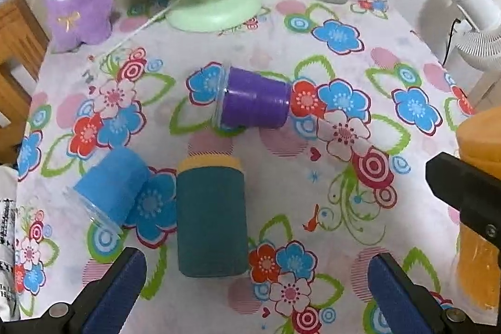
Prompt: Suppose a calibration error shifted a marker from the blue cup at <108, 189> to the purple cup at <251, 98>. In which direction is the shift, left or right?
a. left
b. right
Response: b. right

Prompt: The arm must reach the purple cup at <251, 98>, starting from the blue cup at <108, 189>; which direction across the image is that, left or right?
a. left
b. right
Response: b. right

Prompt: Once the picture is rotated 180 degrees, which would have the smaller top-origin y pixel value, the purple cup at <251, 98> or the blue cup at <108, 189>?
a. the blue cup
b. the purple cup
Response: a. the blue cup

